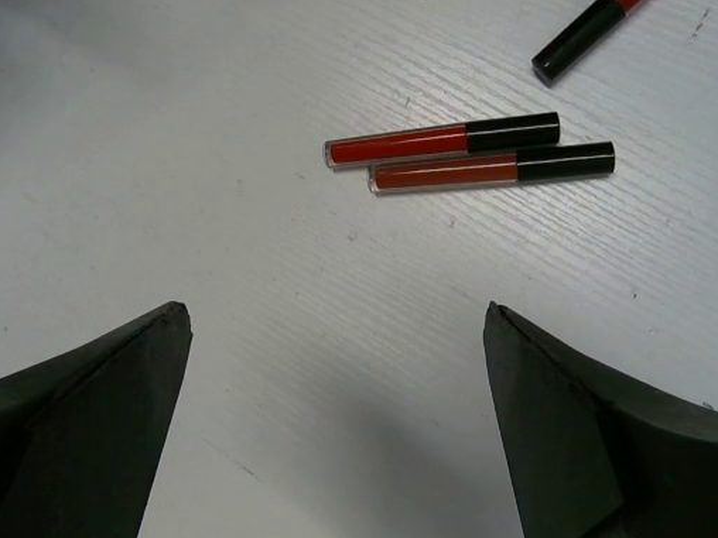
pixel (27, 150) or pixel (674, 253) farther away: Pixel (27, 150)
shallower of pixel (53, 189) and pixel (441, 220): Pixel (441, 220)
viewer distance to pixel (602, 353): 23cm
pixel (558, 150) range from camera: 23cm
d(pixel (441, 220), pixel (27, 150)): 25cm
